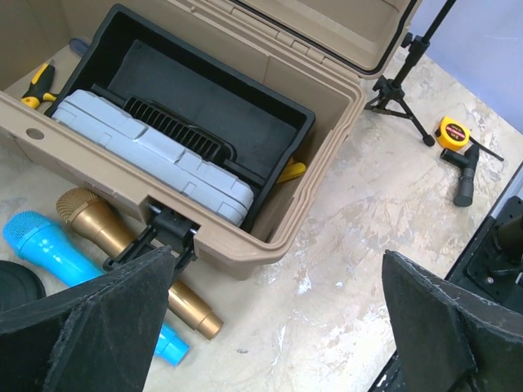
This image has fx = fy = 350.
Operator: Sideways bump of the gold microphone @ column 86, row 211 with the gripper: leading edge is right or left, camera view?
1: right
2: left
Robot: 2
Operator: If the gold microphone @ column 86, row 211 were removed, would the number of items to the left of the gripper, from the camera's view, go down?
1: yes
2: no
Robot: 1
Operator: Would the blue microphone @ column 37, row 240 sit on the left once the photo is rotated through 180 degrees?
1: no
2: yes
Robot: 1
